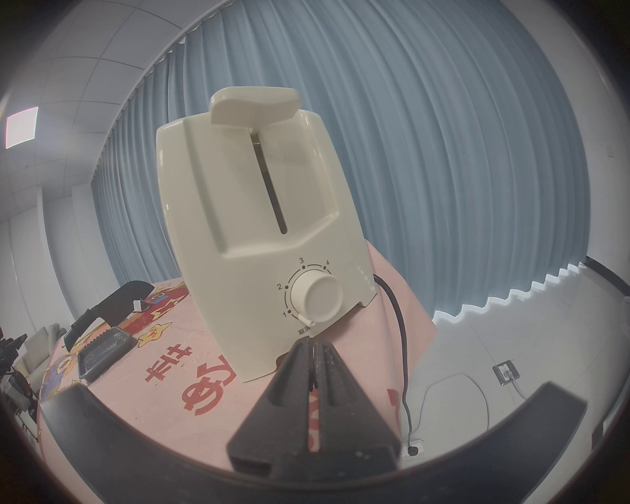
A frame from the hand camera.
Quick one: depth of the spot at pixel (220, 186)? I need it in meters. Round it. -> From the lens, the spot at pixel (220, 186) is about 0.08 meters away.
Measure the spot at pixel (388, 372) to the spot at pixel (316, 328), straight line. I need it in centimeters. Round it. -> The actual distance between the spot at pixel (388, 372) and the spot at pixel (316, 328) is close to 5 centimeters.
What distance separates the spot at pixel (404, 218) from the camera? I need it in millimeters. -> From the lens, the spot at pixel (404, 218) is about 790 millimeters away.
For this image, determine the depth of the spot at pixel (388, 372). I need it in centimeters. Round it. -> The spot at pixel (388, 372) has a depth from the camera of 8 centimeters.
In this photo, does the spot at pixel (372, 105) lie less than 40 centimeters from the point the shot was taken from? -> nope
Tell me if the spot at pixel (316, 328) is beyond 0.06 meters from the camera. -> yep
